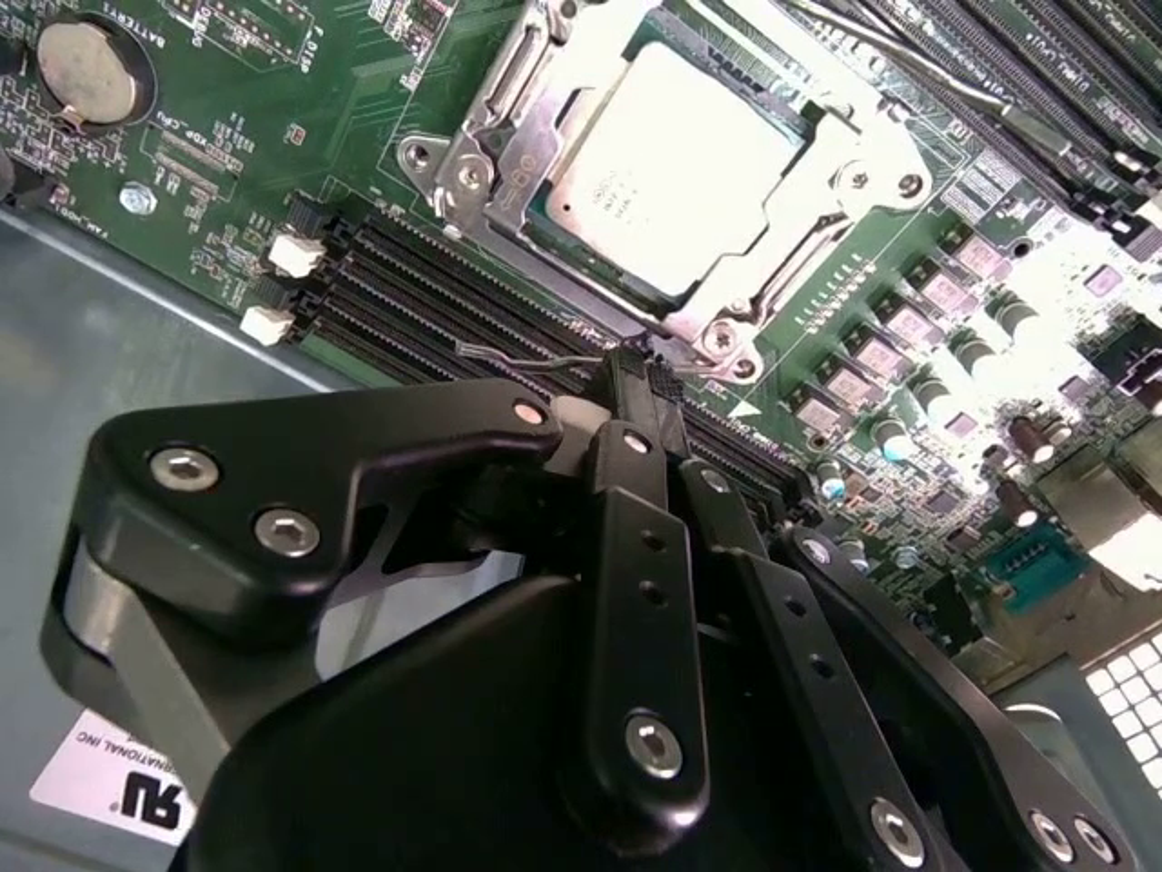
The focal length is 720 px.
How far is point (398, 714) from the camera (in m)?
0.064
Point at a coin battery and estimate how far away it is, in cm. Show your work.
Position in the image: (91, 69)
Opposite edges: (40, 84), (150, 60)
Size in the image = √((150 - 40)² + (84 - 60)²) = 113 px
Actual size ≈ 2.4 cm
Depth = focal length × actual size / size in the image = 720 × 2.4 / 113 = 15.3 cm
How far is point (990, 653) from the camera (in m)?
0.203
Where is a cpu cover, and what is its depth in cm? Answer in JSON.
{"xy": [494, 113], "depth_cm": 14.9}
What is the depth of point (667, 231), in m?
0.159
